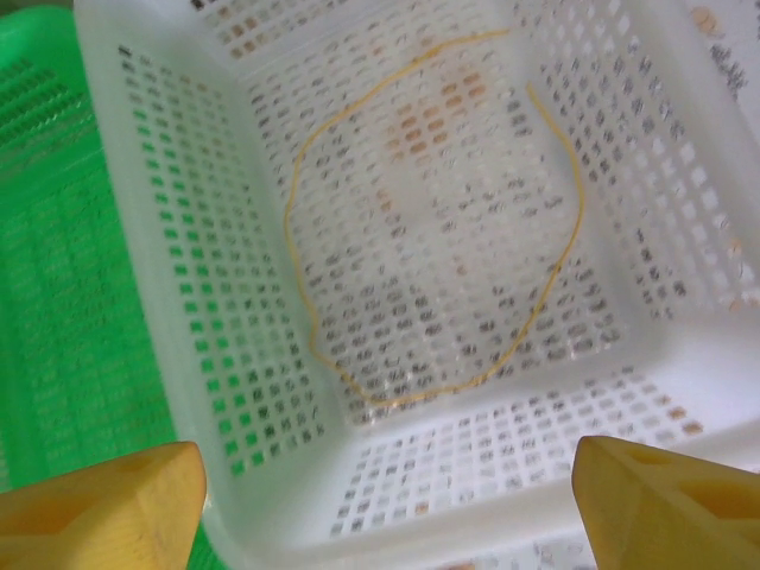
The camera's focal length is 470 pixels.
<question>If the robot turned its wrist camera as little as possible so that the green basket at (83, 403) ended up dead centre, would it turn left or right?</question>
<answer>left</answer>
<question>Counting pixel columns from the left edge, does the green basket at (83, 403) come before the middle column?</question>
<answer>yes</answer>
